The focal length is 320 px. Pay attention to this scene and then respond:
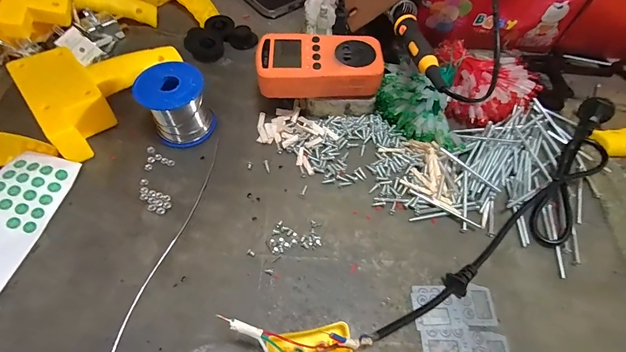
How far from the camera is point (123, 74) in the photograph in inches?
13.91

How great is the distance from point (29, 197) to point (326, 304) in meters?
0.277

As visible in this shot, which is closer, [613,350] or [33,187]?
[613,350]

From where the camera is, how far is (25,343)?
238 millimetres

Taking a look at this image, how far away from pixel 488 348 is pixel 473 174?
0.160 meters

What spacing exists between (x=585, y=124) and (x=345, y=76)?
11.00 inches

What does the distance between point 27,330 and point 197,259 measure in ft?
0.420

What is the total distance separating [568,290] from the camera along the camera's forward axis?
281 millimetres

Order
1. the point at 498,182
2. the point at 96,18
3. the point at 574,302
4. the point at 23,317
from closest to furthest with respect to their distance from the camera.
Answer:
the point at 23,317, the point at 574,302, the point at 498,182, the point at 96,18

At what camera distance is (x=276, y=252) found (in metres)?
0.287

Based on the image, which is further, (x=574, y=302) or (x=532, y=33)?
(x=532, y=33)

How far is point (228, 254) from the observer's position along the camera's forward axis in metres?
0.285

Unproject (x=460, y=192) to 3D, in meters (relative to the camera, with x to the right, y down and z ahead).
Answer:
(0.147, 0.017, 0.321)

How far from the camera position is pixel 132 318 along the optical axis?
0.834 ft

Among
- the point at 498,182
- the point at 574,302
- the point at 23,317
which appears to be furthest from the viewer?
the point at 498,182

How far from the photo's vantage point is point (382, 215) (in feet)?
1.022

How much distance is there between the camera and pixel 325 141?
349 millimetres

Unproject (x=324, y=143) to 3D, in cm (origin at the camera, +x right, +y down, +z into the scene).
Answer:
(1.2, -3.5, 34.8)

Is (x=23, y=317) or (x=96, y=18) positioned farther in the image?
(x=96, y=18)

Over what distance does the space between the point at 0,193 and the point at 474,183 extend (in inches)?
17.26

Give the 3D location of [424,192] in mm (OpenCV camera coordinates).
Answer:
(111, 17, 320)

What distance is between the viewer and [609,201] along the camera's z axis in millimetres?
331

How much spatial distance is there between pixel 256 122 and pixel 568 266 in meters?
0.334
